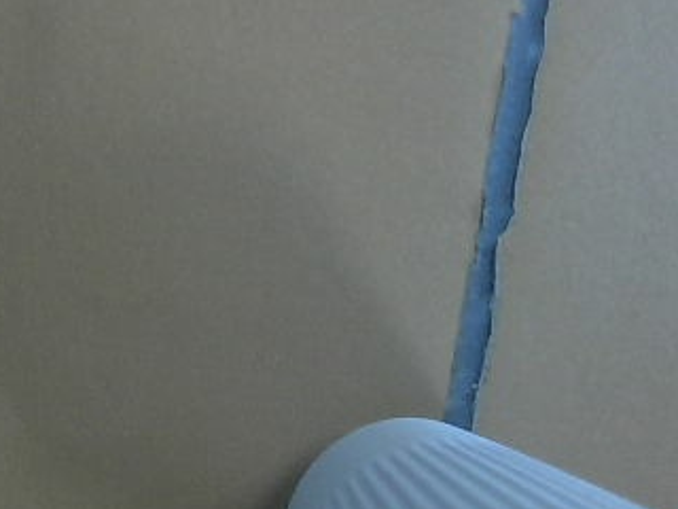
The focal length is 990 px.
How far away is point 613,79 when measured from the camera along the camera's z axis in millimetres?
255

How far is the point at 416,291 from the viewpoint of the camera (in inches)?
9.55

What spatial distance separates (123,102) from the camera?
8.63 inches

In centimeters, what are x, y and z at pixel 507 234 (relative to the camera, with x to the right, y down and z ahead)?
(4.1, -0.5, 24.9)

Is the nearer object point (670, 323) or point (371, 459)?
point (371, 459)

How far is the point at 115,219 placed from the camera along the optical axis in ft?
0.722

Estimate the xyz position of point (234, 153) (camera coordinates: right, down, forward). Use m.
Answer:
(-0.024, -0.023, 0.227)

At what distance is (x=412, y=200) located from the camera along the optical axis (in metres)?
0.241

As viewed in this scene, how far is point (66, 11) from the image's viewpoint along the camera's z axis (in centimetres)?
21.4

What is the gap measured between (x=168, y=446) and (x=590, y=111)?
0.435 ft

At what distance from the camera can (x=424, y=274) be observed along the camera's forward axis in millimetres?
243

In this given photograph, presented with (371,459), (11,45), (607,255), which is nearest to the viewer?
(11,45)

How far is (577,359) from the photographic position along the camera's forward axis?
256 mm

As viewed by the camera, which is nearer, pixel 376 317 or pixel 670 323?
pixel 376 317

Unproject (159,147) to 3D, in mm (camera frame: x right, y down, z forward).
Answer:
(-41, -24, 222)

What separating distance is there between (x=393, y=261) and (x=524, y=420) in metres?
0.053

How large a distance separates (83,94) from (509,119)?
0.341 feet

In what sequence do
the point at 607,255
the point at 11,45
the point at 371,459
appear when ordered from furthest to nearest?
the point at 607,255 > the point at 371,459 > the point at 11,45

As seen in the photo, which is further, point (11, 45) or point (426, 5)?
point (426, 5)

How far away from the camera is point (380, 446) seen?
0.234 metres

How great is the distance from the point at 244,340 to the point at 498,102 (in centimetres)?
8.6

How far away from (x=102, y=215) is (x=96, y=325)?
0.025 m

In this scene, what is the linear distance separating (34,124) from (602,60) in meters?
0.141
